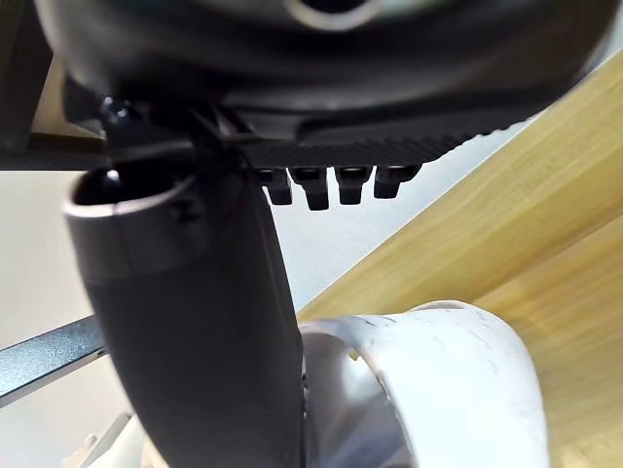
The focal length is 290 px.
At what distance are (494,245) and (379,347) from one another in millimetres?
116

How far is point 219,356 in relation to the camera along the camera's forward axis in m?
0.054

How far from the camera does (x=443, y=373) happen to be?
10.0cm

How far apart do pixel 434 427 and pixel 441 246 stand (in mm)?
117

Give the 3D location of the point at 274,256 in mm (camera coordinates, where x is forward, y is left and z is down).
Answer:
(63, 9, 4)

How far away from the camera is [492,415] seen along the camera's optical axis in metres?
0.103

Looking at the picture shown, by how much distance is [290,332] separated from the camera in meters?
0.069

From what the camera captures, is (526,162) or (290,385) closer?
(290,385)

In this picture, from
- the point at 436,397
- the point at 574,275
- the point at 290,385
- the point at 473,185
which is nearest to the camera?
the point at 290,385

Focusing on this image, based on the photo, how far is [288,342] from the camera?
6.7 centimetres

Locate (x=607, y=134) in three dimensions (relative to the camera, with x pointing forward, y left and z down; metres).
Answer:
(0.143, -0.143, -0.051)

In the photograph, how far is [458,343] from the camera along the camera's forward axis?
119 millimetres

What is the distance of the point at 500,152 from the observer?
6.37 inches

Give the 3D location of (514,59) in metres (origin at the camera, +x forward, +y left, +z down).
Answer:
(0.043, -0.029, -0.026)

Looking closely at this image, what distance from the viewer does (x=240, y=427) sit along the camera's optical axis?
6.0cm

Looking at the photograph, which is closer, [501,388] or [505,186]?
[501,388]

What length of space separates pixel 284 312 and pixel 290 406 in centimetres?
2.3

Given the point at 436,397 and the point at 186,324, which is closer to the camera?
the point at 186,324

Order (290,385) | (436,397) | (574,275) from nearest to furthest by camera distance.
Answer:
1. (290,385)
2. (436,397)
3. (574,275)

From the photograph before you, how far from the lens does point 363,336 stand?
0.099 m

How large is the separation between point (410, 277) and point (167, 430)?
0.543ft

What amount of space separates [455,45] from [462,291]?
16.8 cm

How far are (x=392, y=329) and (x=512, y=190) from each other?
112 mm
